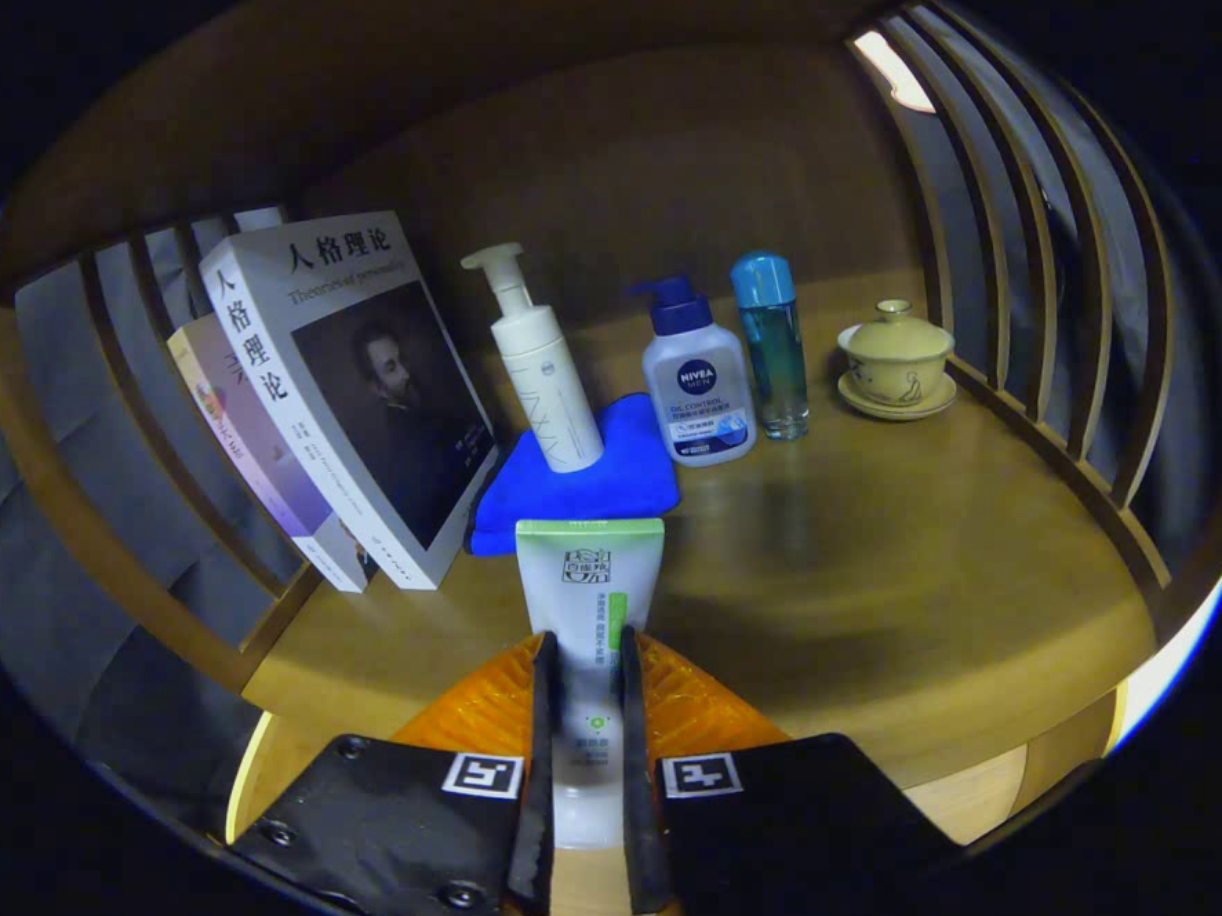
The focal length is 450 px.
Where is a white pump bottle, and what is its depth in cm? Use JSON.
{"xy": [544, 366], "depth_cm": 27.6}
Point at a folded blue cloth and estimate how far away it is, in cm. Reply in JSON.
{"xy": [573, 489], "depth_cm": 27.3}
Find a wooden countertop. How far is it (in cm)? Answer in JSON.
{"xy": [890, 607], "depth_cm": 15.7}
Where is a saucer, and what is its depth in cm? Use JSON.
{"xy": [919, 410], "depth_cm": 24.3}
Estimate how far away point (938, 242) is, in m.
0.231
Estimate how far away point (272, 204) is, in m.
0.274
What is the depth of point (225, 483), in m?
0.240
